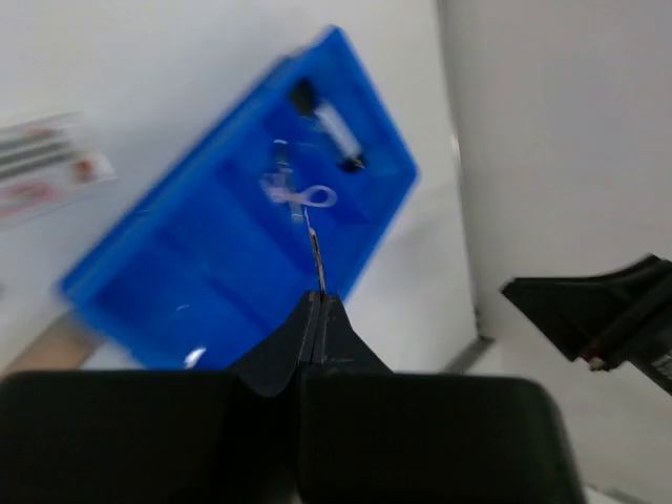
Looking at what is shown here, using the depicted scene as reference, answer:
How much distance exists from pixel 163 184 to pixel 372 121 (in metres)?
0.238

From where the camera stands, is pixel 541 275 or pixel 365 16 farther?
pixel 541 275

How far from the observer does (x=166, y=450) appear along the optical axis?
3.0 centimetres

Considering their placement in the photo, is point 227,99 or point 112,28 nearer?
point 112,28

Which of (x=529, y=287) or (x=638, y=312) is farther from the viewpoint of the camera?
(x=529, y=287)

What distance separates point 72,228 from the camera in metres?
0.322

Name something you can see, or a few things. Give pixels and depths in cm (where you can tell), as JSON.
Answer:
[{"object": "thin clip", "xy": [315, 252]}, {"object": "tray", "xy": [159, 285], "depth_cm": 36.7}]

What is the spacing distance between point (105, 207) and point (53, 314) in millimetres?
93

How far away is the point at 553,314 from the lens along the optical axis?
1.121ft

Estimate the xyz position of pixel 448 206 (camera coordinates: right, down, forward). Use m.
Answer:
(0.196, -0.086, 0.718)

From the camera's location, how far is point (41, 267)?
308 millimetres

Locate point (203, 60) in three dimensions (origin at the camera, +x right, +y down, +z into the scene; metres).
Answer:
(-0.127, -0.187, 0.392)

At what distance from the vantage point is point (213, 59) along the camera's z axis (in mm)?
400

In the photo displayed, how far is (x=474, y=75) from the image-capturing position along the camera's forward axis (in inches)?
28.07

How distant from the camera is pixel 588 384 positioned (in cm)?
75.3

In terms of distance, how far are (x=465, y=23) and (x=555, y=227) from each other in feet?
1.247

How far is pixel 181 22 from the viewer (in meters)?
0.376

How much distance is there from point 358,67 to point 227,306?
27.9 cm
